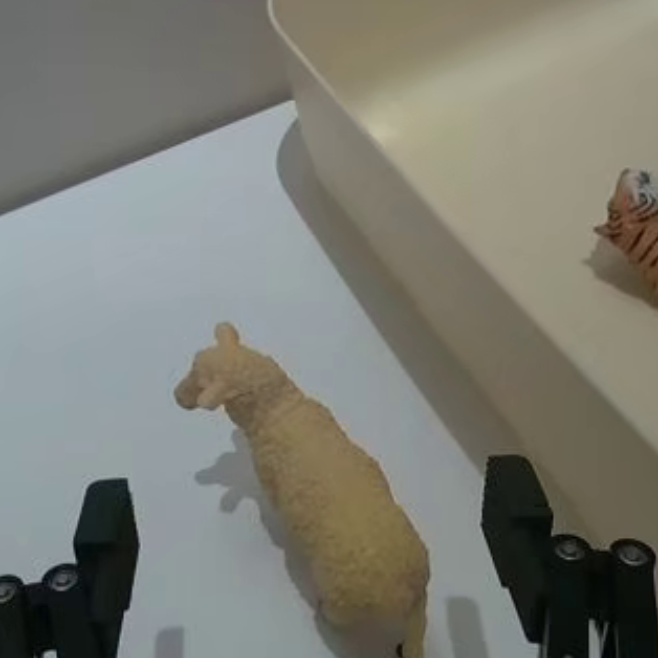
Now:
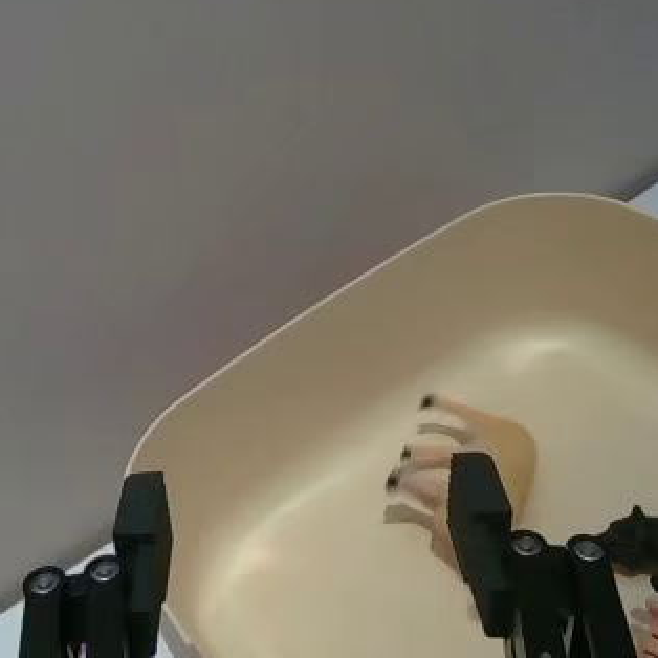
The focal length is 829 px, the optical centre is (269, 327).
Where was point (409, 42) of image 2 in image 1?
out of view
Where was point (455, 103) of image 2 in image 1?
out of view
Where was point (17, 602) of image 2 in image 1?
[149, 157]
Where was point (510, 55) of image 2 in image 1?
out of view
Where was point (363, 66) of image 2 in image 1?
out of view
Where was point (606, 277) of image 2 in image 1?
out of view
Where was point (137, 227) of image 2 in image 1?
out of view
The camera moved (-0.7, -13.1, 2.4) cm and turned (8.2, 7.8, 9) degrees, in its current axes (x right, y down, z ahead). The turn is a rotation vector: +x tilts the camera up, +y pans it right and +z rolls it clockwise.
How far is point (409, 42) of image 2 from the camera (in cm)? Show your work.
Match in image 1: out of view, so can't triangulate
Estimated depth ≈ 32.7 cm
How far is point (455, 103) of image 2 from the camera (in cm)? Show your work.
Match in image 1: out of view, so can't triangulate
Estimated depth ≈ 36.0 cm
